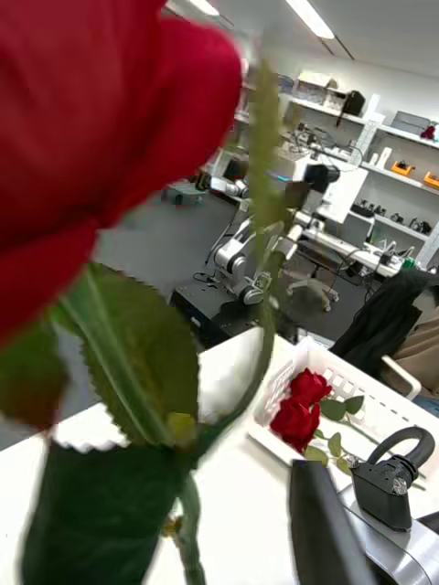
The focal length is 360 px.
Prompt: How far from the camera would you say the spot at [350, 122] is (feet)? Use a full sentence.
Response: The depth at the spot at [350, 122] is 17.5 ft.

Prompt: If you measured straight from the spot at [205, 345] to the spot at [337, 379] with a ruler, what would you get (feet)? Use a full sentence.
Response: In the real scene, the spot at [205, 345] and the spot at [337, 379] are separated by 5.0 ft, point to point.

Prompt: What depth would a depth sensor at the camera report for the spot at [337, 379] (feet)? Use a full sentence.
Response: The camera sees the spot at [337, 379] at a depth of 2.6 ft.

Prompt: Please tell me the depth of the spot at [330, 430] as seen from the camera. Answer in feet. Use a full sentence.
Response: The z-distance from the camera to the spot at [330, 430] is 2.4 ft.

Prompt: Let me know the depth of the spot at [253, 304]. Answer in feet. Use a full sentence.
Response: The camera is separated from the spot at [253, 304] by 8.4 ft.

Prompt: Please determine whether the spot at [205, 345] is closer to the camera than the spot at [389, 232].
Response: Yes

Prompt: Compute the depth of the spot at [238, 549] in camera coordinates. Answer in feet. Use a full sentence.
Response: Seen from the camera, the spot at [238, 549] lies at a depth of 1.5 ft.

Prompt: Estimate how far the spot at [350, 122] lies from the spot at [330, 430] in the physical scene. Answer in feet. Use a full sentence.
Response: The distance separating the spot at [330, 430] and the spot at [350, 122] is roughly 18.6 ft.

